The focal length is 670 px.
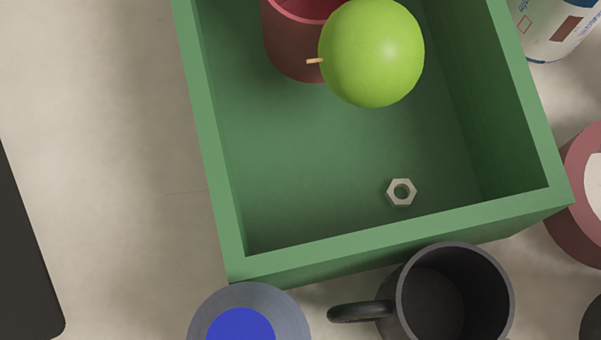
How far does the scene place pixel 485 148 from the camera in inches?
18.46

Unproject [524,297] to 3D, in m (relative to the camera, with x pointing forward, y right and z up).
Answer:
(0.484, 0.161, -0.092)

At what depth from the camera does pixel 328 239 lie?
1.220 ft

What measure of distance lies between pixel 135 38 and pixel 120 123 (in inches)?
2.82

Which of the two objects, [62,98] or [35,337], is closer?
[35,337]

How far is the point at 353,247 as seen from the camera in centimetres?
37.1

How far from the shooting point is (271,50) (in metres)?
0.504

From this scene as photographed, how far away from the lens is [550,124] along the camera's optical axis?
0.519 metres

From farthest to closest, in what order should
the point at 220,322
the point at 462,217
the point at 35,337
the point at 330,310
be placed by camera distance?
the point at 35,337
the point at 330,310
the point at 462,217
the point at 220,322

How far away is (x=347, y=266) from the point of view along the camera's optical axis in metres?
0.426

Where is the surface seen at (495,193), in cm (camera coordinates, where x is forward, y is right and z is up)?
(46.9, 13.6, -1.7)

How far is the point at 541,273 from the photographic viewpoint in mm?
489

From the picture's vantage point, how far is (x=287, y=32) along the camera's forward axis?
17.72 inches

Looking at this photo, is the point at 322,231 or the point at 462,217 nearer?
the point at 462,217

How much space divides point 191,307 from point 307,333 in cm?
16.1

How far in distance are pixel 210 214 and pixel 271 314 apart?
0.189 meters

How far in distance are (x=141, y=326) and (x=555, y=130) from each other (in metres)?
0.342

